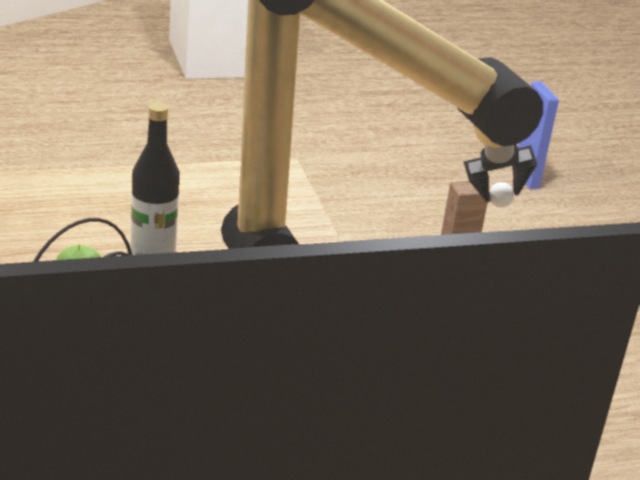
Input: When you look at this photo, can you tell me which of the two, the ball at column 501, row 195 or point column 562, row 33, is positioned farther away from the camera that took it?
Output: point column 562, row 33
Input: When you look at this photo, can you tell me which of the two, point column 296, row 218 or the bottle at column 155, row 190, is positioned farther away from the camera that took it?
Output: point column 296, row 218
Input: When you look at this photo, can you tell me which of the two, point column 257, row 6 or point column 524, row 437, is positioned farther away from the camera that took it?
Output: point column 257, row 6
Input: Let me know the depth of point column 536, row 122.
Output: about 1.84 m
